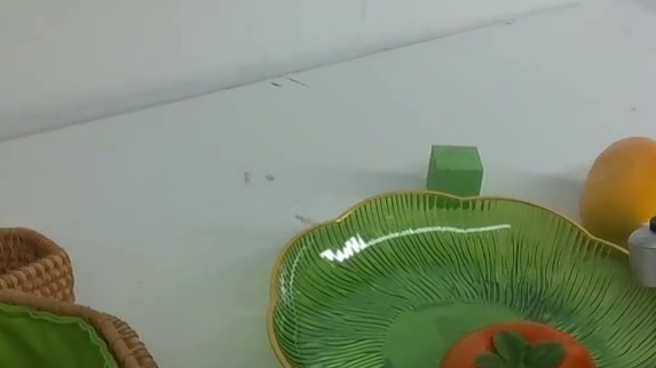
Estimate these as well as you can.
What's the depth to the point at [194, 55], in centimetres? That's 87 cm.
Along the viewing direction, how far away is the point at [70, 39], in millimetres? Estimated at 799 mm.
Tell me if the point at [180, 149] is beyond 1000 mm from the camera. Nope
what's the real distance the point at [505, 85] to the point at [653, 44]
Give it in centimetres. Best guess: 20 cm.
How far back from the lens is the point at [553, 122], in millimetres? It's roughly 876 mm from the lens.
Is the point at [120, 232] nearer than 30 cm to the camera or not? Nope
